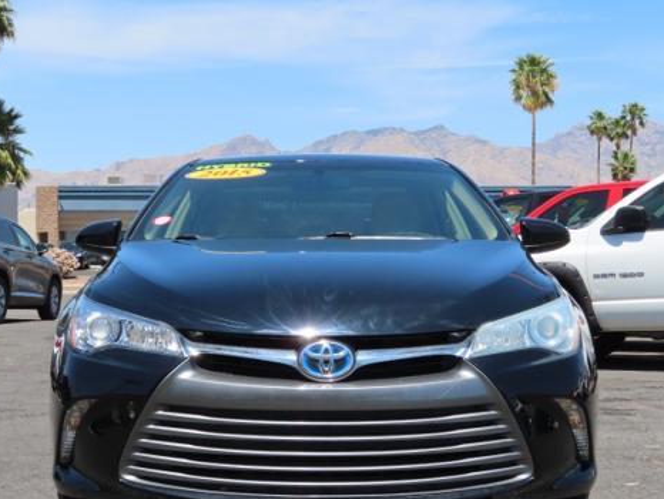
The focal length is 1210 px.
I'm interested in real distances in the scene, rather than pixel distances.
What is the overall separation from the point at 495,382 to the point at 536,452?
11.7 inches

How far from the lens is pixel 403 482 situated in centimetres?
399

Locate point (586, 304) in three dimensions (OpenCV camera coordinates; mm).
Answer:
(2261, 487, 10748)

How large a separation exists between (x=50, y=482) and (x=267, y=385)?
231cm

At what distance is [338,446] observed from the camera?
3977 millimetres

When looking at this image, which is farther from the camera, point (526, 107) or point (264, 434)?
point (526, 107)

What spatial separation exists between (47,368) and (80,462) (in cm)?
685

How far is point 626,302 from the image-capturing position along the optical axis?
10647 mm

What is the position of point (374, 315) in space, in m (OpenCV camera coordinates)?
(0.14, 0.22, 4.07)

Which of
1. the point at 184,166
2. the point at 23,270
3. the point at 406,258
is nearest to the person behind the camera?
the point at 406,258

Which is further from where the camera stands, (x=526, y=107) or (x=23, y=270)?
(x=526, y=107)

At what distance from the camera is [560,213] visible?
1409cm

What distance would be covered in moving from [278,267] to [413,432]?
869mm

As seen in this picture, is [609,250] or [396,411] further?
[609,250]

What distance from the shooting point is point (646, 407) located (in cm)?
847

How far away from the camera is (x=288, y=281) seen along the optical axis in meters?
4.30

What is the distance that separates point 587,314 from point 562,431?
6774 millimetres

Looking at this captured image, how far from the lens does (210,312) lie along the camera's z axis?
4.12 metres

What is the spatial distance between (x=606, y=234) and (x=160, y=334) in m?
7.40

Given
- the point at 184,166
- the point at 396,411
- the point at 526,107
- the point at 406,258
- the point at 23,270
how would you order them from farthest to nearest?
the point at 526,107, the point at 23,270, the point at 184,166, the point at 406,258, the point at 396,411

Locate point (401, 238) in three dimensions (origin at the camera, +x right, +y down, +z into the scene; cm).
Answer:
(30, -5, 524)

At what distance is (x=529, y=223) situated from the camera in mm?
5937

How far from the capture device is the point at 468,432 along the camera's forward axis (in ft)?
13.1
